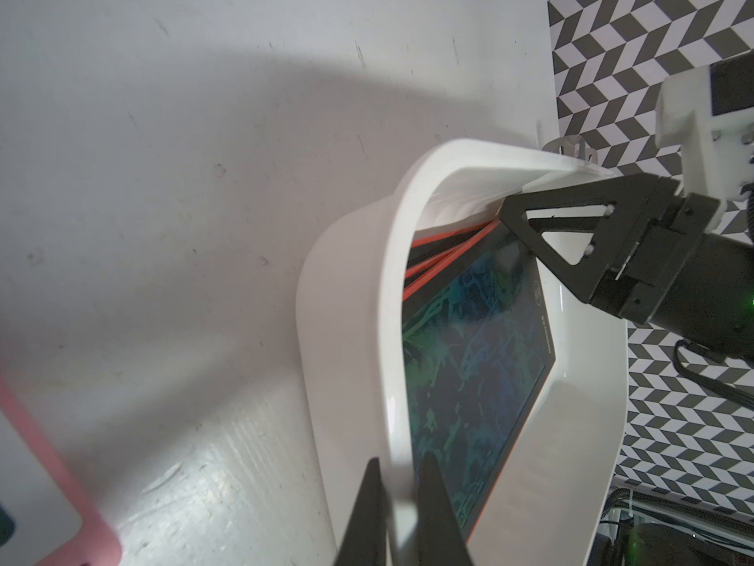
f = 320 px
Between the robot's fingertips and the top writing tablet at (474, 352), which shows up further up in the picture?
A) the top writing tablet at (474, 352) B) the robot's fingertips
A) the top writing tablet at (474, 352)
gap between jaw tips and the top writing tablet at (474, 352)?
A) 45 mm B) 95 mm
B) 95 mm
